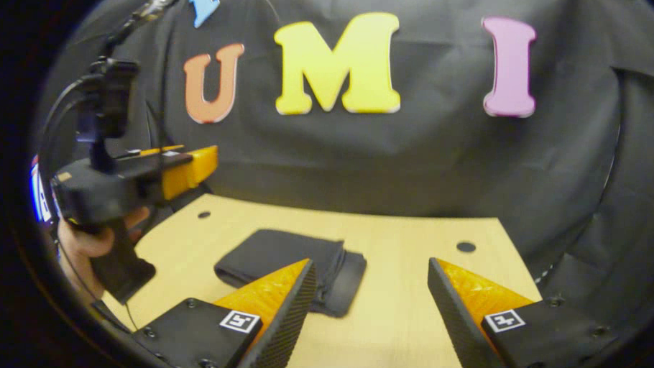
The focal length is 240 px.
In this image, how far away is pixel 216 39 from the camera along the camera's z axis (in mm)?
648

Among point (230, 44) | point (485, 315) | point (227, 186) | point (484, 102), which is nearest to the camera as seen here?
point (485, 315)

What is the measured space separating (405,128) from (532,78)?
39.7 centimetres

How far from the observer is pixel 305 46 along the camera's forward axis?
558 mm

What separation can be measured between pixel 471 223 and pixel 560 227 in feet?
1.242

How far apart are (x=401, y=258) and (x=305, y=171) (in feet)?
1.342

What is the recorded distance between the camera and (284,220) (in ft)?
2.423

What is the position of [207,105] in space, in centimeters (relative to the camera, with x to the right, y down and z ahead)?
(-48.9, -33.2, 77.4)

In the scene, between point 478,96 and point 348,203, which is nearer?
point 478,96

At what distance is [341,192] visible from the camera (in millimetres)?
721

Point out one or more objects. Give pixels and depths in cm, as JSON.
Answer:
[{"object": "wooden table", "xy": [399, 308], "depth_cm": 38.4}, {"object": "dark jeans", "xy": [264, 255], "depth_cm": 51.3}]

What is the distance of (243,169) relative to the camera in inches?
32.46

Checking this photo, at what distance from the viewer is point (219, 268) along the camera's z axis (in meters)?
0.484

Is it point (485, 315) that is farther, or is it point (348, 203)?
point (348, 203)

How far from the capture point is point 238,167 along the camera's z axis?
2.718 feet

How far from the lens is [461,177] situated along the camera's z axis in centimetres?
56.2

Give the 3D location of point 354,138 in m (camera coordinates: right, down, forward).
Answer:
(0.074, -0.142, 0.618)

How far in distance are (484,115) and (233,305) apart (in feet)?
2.071
